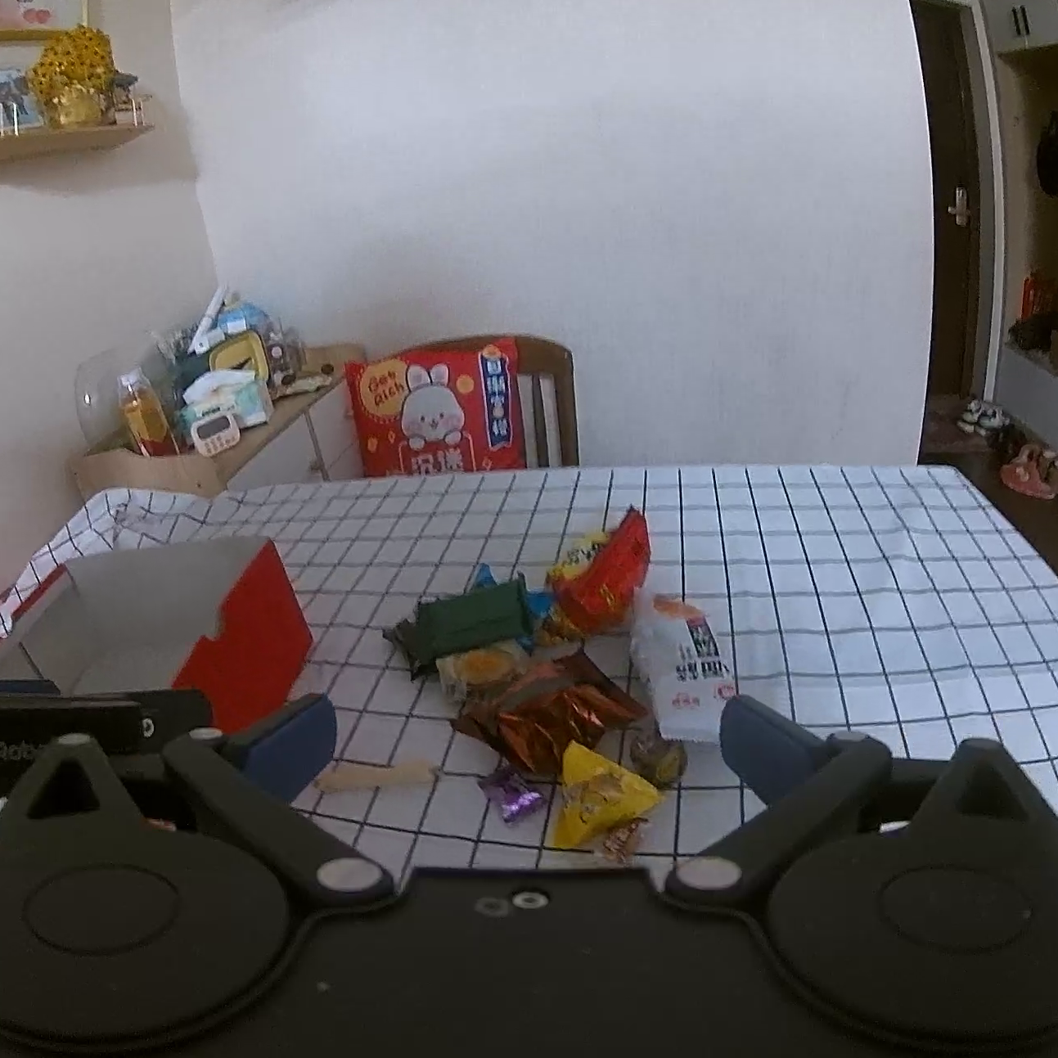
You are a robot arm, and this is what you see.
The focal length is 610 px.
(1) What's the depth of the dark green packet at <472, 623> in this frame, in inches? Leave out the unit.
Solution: 17.0
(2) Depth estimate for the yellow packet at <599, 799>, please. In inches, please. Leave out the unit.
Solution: 12.3
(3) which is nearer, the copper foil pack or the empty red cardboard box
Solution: copper foil pack
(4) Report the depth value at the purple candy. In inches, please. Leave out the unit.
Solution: 13.7
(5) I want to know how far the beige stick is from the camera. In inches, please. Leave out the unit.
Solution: 14.9
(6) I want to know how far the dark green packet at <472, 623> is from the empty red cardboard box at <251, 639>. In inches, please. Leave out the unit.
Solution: 6.5
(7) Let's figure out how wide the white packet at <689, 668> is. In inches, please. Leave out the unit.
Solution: 2.2
